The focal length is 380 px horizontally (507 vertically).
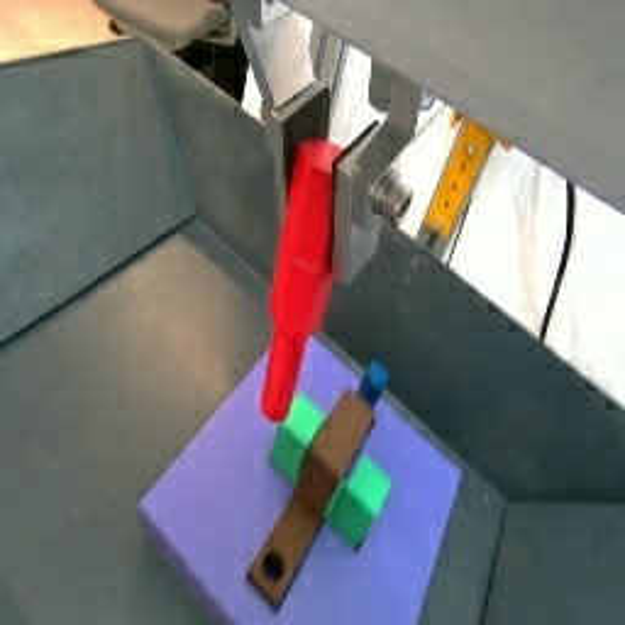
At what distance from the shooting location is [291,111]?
4.82 inches

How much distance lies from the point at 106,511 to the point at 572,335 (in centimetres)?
53.6

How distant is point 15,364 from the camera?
411mm

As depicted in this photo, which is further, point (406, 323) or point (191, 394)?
point (406, 323)

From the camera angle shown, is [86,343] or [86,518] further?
[86,343]

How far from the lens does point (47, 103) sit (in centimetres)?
46.5

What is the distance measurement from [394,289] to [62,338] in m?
0.400

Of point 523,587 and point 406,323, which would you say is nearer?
point 523,587

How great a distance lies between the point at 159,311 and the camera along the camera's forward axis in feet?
1.623

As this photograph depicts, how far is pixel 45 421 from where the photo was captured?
388 millimetres

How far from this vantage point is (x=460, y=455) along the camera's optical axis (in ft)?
1.598

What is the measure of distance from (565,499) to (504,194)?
0.918 ft

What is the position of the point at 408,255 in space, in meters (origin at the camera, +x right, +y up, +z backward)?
(0.124, 0.051, -0.458)

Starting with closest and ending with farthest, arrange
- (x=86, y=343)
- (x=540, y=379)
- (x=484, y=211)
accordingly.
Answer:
1. (x=540, y=379)
2. (x=86, y=343)
3. (x=484, y=211)

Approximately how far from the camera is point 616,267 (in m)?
0.422

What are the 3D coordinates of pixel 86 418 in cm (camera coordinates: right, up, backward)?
(-23.2, -8.5, -40.0)

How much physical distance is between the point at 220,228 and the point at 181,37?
118.9 cm

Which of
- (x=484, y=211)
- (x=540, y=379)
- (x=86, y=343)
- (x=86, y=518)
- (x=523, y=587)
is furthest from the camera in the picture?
(x=484, y=211)

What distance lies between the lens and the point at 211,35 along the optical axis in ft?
5.451

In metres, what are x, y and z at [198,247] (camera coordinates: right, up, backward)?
(-0.160, 0.072, -0.572)

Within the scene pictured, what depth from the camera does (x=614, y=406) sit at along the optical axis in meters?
0.386

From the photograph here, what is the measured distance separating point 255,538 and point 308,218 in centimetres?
26.3

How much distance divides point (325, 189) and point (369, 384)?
0.260 meters
